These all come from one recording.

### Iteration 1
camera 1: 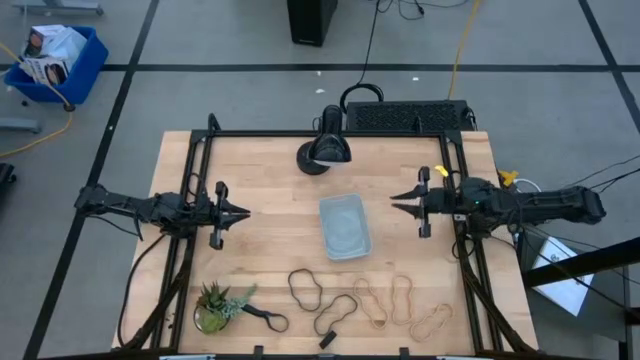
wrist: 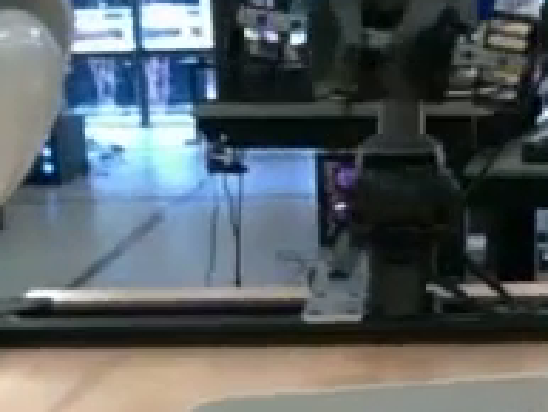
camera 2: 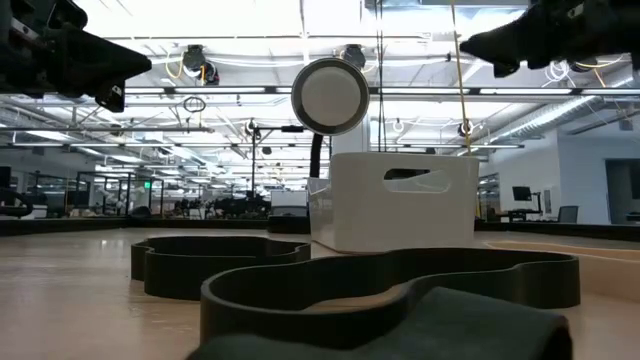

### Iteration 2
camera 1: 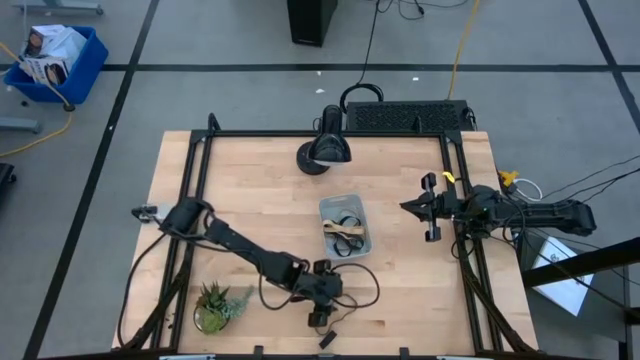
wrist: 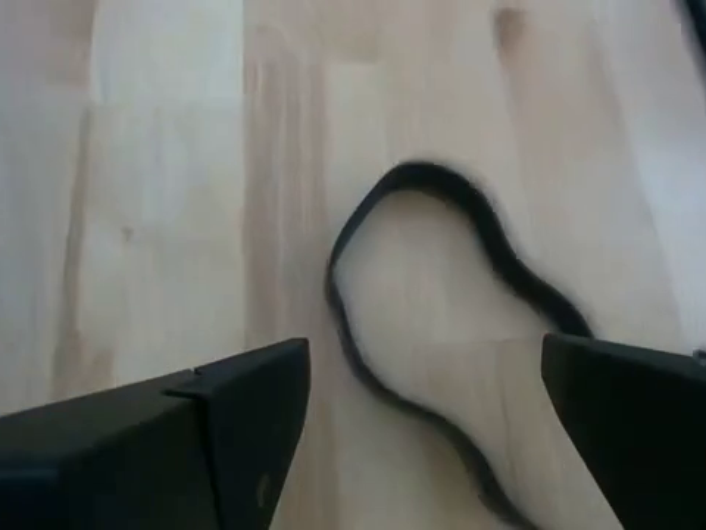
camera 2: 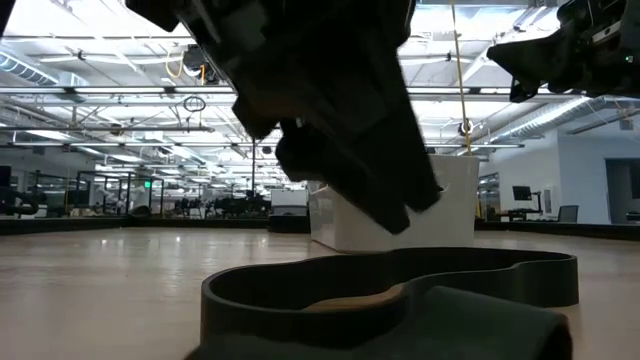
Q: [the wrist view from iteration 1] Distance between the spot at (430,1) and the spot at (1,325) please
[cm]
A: 47.8 cm
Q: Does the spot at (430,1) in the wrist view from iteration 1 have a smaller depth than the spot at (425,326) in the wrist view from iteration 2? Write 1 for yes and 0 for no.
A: 0
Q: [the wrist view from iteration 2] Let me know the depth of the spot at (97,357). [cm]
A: 12.4 cm
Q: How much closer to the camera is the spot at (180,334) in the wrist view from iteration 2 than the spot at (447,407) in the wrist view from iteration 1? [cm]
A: 32.1 cm
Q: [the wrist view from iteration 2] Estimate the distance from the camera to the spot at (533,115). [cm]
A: 16.6 cm
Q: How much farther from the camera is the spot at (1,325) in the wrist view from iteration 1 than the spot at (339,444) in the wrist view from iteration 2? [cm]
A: 68.6 cm
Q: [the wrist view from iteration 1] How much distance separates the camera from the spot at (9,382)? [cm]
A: 72.0 cm
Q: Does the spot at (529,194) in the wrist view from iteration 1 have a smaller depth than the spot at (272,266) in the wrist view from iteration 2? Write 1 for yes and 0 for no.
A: 0
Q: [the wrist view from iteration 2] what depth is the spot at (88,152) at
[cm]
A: 14.1 cm
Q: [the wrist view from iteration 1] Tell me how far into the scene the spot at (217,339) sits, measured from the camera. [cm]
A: 77.1 cm
